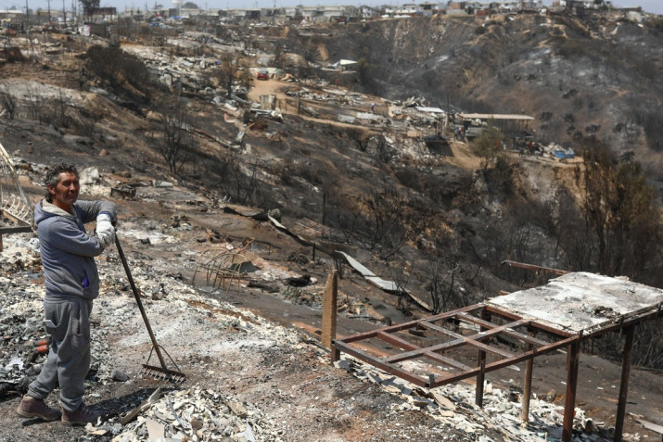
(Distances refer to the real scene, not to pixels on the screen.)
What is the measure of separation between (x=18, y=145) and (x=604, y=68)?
53.5 metres

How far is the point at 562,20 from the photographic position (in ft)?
230

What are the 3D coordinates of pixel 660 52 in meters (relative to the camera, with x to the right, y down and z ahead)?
(32.49, -16.66, 69.00)

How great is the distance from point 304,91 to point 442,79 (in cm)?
2513

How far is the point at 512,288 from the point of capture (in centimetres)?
1598

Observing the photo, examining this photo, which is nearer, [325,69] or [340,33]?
[325,69]

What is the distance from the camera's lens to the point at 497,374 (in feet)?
26.9

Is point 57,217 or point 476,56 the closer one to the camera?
point 57,217

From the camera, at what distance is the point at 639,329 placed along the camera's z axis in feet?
39.4

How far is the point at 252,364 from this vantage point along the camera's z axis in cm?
524

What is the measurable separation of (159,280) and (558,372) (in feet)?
16.7

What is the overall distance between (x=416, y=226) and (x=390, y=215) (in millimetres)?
1149

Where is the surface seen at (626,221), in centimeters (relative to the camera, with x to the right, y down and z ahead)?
(794, 0, 1883)

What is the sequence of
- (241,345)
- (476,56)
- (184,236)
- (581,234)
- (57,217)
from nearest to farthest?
(57,217), (241,345), (184,236), (581,234), (476,56)

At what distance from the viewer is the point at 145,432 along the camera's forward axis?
406 cm

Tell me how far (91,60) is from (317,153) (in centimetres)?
1052

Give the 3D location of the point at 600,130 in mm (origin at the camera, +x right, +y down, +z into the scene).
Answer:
(19563, -6611, 50852)

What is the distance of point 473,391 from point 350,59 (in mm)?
61018

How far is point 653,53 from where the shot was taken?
69.0 meters

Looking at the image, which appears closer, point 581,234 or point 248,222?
point 248,222

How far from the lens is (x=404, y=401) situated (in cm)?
468

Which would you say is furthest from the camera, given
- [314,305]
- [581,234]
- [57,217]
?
[581,234]

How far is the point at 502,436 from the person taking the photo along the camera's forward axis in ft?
15.9
